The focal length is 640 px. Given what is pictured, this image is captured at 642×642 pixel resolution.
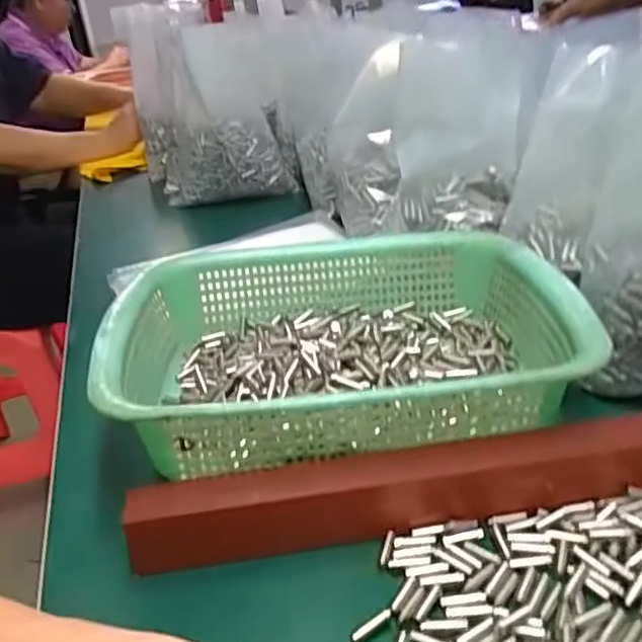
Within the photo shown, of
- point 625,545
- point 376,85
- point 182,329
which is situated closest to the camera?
point 625,545

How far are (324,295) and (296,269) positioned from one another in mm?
32

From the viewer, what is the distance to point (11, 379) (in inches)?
64.08

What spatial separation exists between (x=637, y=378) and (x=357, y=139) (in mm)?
453

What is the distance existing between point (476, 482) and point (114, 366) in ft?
0.707

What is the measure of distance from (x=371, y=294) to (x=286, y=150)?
16.70 inches

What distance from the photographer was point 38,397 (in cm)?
133.9

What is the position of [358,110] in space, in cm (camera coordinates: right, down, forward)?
(4.3, -23.6, 71.8)

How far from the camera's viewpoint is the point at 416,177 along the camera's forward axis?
57.7 cm

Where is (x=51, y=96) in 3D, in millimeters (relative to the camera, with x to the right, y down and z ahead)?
(-593, -493, 1401)

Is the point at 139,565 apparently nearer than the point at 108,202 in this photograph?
Yes

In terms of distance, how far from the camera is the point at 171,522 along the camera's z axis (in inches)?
12.41

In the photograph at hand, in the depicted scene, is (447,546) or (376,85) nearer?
(447,546)

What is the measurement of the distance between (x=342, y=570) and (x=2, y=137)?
3.243 ft

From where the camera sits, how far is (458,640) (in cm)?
27.9

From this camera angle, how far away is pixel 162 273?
1.649ft

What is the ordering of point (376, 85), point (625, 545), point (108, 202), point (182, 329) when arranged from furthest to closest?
point (108, 202)
point (376, 85)
point (182, 329)
point (625, 545)

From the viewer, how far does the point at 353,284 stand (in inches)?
20.57

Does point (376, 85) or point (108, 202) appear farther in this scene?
point (108, 202)

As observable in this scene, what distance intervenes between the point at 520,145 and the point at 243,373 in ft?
1.003

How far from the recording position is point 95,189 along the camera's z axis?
40.01 inches

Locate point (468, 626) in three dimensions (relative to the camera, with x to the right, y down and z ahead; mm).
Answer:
(66, 136, 285)

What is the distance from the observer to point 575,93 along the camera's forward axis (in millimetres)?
477
